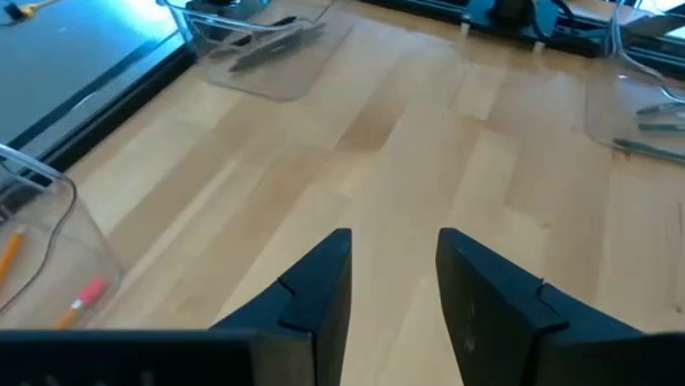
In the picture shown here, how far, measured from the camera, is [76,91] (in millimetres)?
529

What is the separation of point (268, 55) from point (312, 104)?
0.119 m

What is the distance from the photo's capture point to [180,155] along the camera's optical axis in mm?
465

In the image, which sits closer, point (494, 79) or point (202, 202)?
point (202, 202)

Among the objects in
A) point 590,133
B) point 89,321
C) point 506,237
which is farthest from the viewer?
point 590,133

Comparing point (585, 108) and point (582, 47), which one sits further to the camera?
point (582, 47)

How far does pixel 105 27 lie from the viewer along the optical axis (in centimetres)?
62.9

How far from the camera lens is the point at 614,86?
1.722 ft

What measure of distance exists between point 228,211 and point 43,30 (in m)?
0.469

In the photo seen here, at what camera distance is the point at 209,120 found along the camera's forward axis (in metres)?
0.500

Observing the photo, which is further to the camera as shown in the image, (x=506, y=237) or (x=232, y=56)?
(x=232, y=56)

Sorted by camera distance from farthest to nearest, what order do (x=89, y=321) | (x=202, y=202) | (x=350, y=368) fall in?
(x=202, y=202) > (x=89, y=321) > (x=350, y=368)

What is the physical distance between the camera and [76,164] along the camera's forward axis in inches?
18.09

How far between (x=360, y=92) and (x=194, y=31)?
25.8cm

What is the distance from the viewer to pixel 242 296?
36.1 cm

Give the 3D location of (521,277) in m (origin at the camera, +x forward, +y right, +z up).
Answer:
(0.075, 0.032, -0.015)

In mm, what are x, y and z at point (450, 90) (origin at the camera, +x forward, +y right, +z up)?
(530, 138, 131)

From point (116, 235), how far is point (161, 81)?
0.227 meters

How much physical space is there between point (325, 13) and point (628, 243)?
512mm

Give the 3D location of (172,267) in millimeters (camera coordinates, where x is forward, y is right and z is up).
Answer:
(380, -152, -66)

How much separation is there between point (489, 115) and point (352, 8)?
0.303 metres

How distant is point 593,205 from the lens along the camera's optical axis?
1.360 ft

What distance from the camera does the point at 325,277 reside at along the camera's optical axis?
0.077 meters
